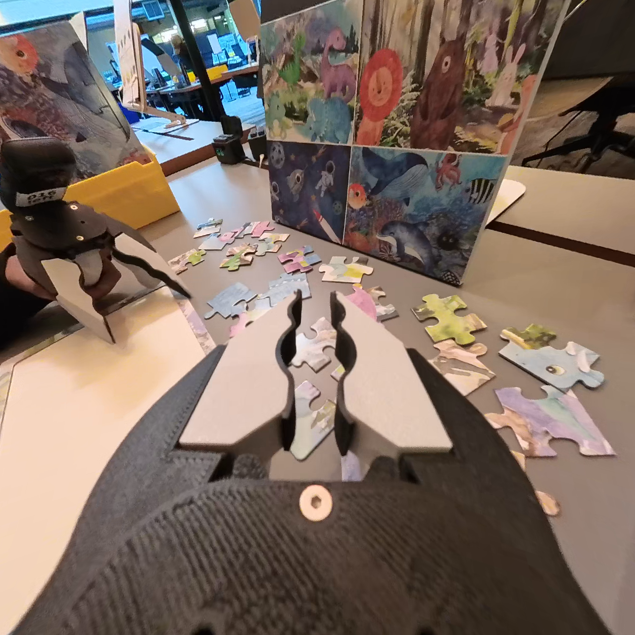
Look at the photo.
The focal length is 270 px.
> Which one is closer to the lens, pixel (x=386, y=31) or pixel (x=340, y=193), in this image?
pixel (x=386, y=31)
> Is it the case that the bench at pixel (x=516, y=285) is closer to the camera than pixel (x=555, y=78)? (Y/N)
N
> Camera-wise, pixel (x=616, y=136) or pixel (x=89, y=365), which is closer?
pixel (x=89, y=365)
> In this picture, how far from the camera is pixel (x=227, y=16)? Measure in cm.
471.6 cm
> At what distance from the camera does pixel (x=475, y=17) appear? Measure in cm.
18.3 cm
